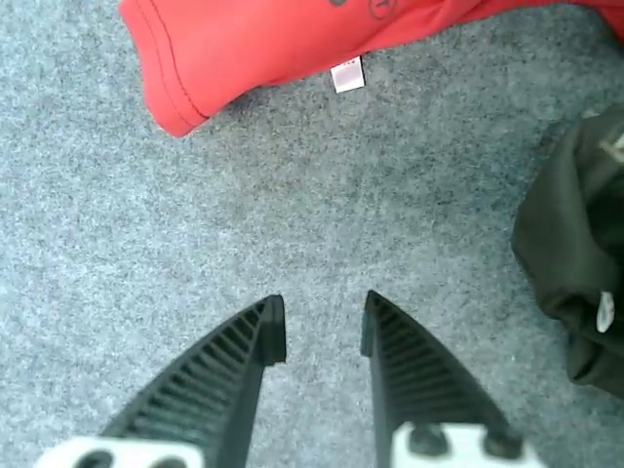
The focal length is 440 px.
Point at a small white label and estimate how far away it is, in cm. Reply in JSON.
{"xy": [347, 75], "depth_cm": 21.2}
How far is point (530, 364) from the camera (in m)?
0.221
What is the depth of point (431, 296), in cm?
22.1
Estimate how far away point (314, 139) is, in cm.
21.8
